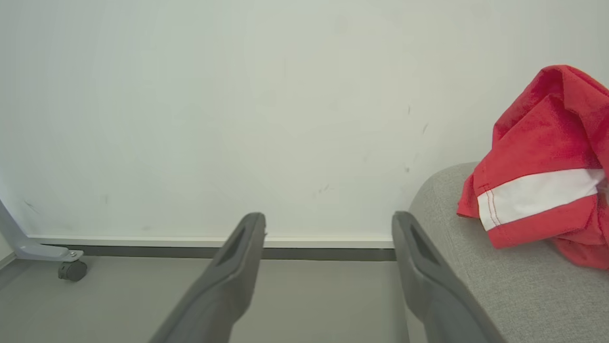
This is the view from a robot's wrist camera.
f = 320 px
The red clothing at (582, 175) to the black caster at (72, 270), how far? -> 108.5cm
Checking: how far is the black caster at (72, 270) from my camera right now? -> 86.4cm
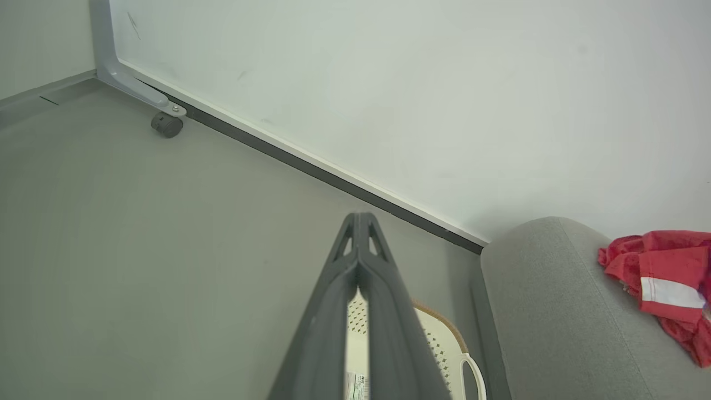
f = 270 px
The point at (259, 319) to the point at (249, 251), how far? -> 14.3cm
Checking: how far is the point at (118, 281) from my camera right now? -> 41.9cm
